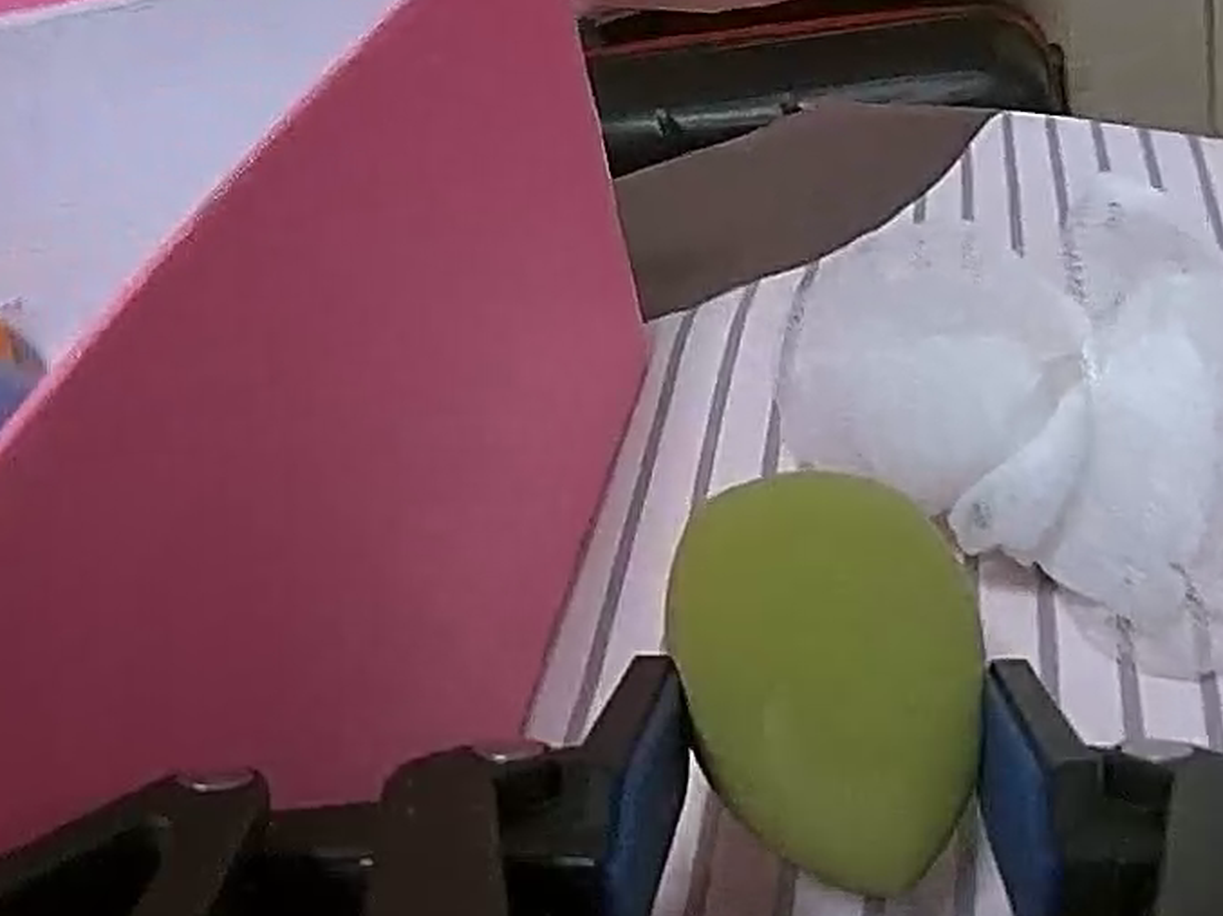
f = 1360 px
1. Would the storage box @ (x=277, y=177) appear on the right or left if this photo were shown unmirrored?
Left
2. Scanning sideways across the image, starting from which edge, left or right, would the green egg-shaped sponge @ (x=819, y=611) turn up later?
Left
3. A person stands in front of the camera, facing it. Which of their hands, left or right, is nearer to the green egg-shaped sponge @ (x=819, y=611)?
Left
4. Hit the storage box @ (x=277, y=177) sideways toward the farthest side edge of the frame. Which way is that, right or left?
Right
